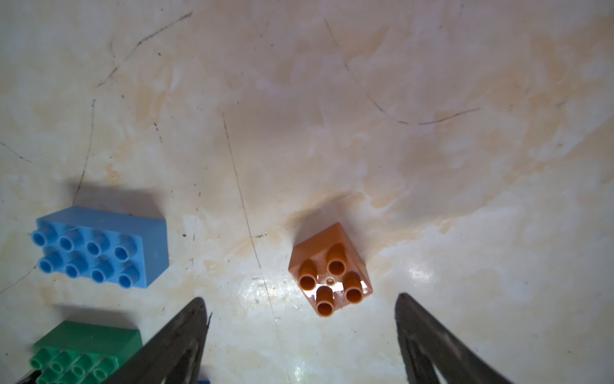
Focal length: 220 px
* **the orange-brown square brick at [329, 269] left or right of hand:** Right.
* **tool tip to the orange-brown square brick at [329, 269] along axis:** 0.013 m.
